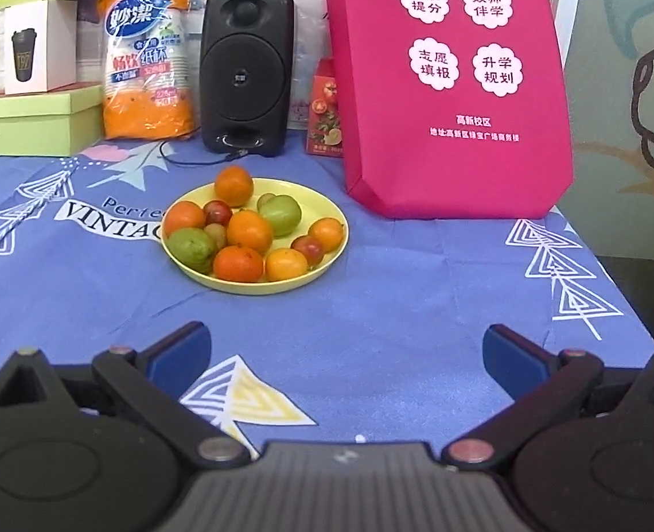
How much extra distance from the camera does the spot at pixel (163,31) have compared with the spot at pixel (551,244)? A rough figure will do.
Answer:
8 centimetres
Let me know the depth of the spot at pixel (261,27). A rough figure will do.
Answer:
48 centimetres
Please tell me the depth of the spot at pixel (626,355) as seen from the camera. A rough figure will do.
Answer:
30 centimetres
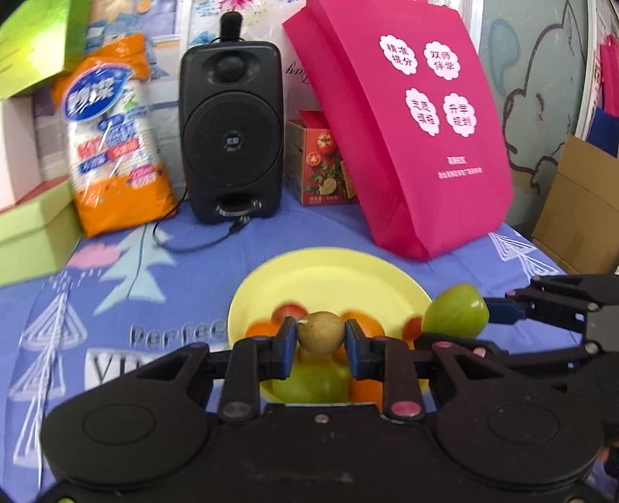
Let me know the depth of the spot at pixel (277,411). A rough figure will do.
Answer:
6 centimetres
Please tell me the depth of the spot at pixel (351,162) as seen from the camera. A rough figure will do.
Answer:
33 centimetres
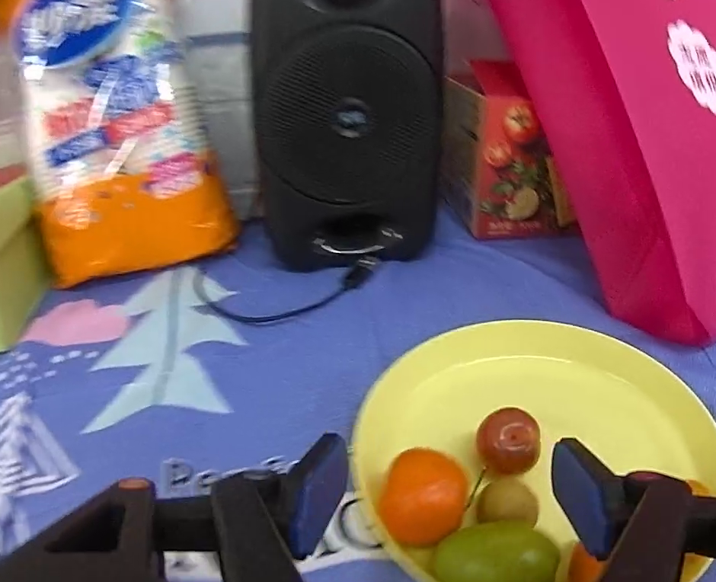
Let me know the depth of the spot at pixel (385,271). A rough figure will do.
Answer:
39 centimetres
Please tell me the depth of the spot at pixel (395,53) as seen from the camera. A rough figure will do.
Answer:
33 centimetres
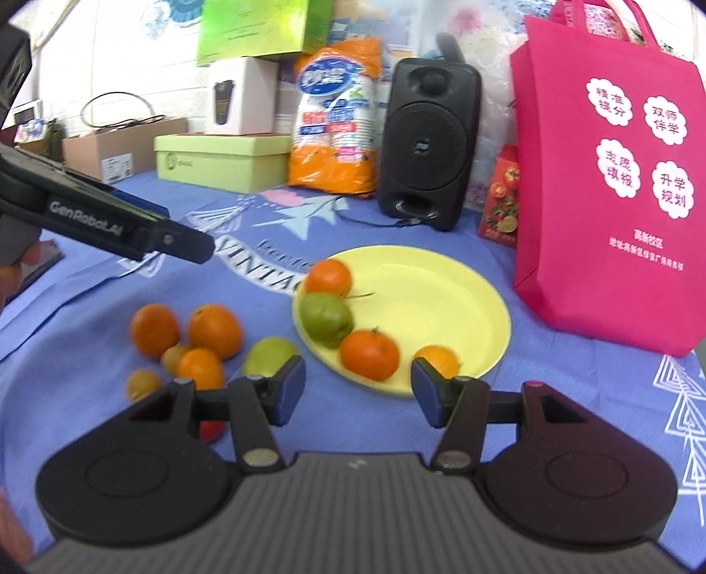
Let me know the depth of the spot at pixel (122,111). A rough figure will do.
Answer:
74 centimetres
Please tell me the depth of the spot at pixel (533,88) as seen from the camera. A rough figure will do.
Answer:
28 centimetres
